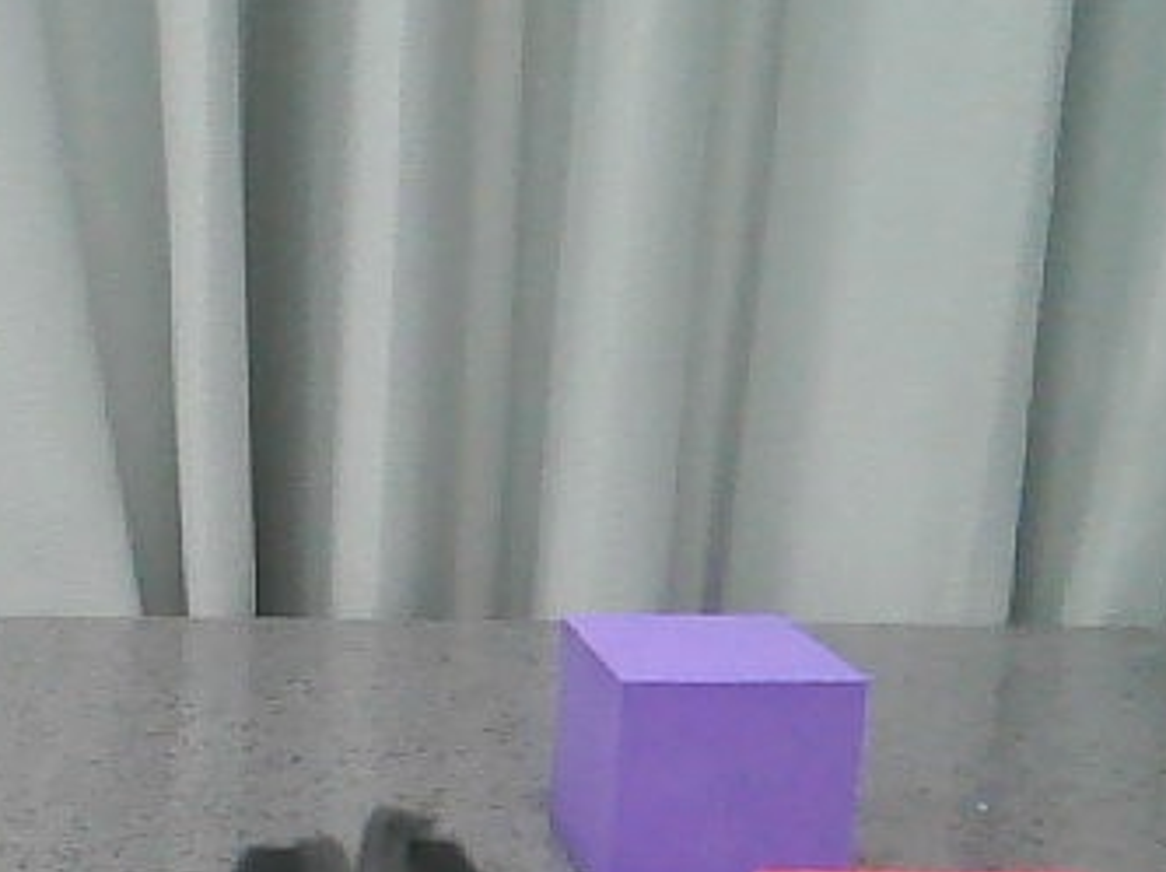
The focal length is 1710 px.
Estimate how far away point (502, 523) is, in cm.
70.6
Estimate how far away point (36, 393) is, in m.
0.65
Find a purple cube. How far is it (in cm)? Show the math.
Location: (712, 730)
Edges: (554, 763), (859, 763)
Span in pixels = 859 - 554 = 305 px
Actual span ≈ 8.0 cm
Depth = focal length · actual span / span in pixels = 1710 · 8.0 / 305 = 44.9 cm
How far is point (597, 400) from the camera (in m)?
0.67
